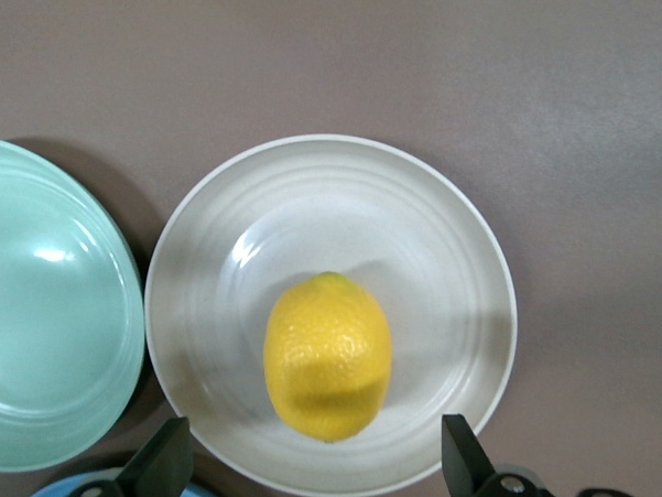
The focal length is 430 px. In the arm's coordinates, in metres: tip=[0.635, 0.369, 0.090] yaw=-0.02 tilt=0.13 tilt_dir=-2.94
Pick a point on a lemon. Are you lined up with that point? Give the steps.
Lemon: pixel (328, 355)
Where the gripper would land: (326, 395)
Gap right in the image ≈ 0.001 m
Gap up in the image ≈ 0.018 m
Image right, in the arm's axes = (cos(yaw), sin(yaw)) = (cos(-0.02), sin(-0.02)) = (1.000, -0.020)
Image up, in the arm's axes = (-sin(yaw), cos(yaw)) = (0.020, 1.000)
Move = gap right · image right + gap up · image up = 0.001 · (1.000, -0.020) + 0.018 · (0.020, 1.000) = (0.001, 0.018) m
New position = tip + move = (0.635, 0.369) + (0.001, 0.018) = (0.636, 0.387) m
Distance to move = √(0.001² + 0.018²) = 0.018 m
Lined up (within 0.02 m)? 0.018 < 0.02, so yes
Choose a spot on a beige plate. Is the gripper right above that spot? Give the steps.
Beige plate: pixel (322, 154)
Where the gripper would land: (326, 395)
Gap right in the image ≈ -0.008 m
Gap up in the image ≈ 0.107 m
Image right, in the arm's axes = (cos(yaw), sin(yaw)) = (cos(-0.02), sin(-0.02)) = (1.000, -0.020)
Image up, in the arm's axes = (-sin(yaw), cos(yaw)) = (0.020, 1.000)
Move = gap right · image right + gap up · image up = -0.008 · (1.000, -0.020) + 0.107 · (0.020, 1.000) = (-0.006, 0.107) m
New position = tip + move = (0.635, 0.369) + (-0.006, 0.107) = (0.629, 0.476) m
Distance to move = √((-0.006)² + 0.107²) = 0.107 m
Lined up (within 0.02 m)? 0.107 ≥ 0.02, so no
